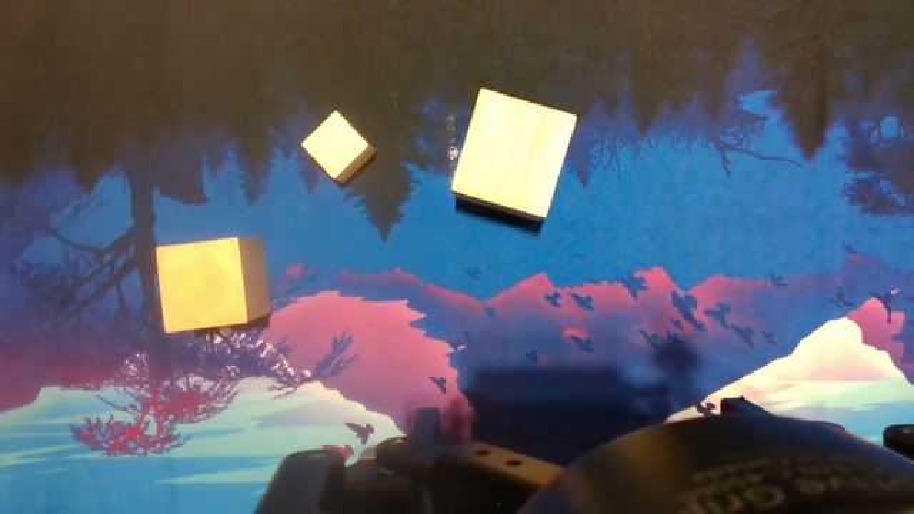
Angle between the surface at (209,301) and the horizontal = 1°
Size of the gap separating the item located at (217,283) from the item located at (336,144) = 6.0 centimetres
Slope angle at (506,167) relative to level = 5°
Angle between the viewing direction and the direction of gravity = 1°
